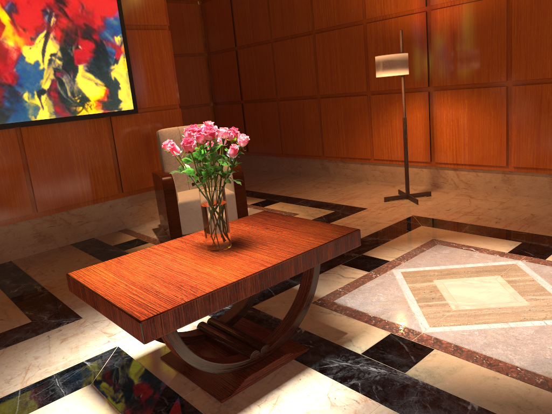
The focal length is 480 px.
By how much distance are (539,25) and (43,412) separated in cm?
453

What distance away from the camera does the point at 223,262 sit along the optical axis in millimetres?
2053

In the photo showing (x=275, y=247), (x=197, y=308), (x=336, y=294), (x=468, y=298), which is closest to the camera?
(x=197, y=308)

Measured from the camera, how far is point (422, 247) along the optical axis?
349cm

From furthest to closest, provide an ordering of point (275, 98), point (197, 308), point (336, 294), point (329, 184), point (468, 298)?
point (275, 98), point (329, 184), point (336, 294), point (468, 298), point (197, 308)

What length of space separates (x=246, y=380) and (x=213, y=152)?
987mm

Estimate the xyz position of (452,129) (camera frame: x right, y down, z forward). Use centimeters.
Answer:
(181, -60, 491)

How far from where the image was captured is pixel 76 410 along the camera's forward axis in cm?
202

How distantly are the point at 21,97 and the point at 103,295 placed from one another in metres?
2.86

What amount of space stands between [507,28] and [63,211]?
4.38 meters

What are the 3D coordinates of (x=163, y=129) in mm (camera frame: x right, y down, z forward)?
(-1064, -549, 4500)

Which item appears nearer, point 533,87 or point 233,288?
point 233,288

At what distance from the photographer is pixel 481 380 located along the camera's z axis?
1952 millimetres

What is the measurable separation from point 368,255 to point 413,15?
2835mm

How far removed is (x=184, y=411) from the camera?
1.94 metres

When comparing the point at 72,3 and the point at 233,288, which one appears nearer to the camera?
the point at 233,288

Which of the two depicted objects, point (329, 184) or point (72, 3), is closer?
point (72, 3)

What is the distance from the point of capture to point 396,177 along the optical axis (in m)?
5.60

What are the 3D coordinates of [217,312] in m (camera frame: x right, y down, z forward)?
(-0.34, 0.73, 2.79)

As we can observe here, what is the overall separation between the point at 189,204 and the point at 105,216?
1.04 metres

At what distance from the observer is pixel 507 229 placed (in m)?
3.69

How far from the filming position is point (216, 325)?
7.92 ft

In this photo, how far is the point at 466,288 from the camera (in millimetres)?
2776
